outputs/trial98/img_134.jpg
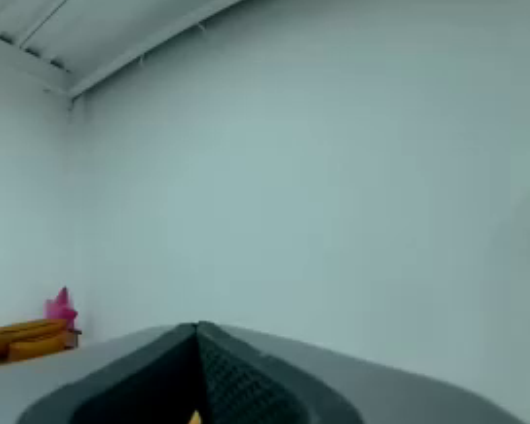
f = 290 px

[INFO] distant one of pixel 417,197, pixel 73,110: pixel 73,110
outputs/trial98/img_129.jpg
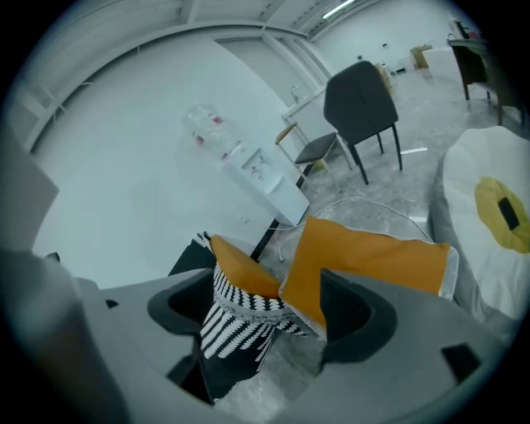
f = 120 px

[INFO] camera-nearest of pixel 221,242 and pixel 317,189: pixel 221,242
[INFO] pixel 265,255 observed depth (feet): 3.9
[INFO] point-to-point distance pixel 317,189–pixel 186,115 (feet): 4.4
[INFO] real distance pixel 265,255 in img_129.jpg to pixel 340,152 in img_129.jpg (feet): 4.9
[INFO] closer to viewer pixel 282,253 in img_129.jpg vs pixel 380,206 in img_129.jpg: pixel 380,206 in img_129.jpg
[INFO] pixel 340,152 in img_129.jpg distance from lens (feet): 4.4
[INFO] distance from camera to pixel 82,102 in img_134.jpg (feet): 6.7
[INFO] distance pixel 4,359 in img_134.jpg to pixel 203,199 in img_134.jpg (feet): 4.9
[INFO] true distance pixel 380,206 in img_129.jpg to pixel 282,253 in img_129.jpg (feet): 2.7
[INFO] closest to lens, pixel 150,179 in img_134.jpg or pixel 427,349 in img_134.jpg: pixel 427,349 in img_134.jpg
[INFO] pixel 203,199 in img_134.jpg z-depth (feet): 5.1
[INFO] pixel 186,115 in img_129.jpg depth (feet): 2.2
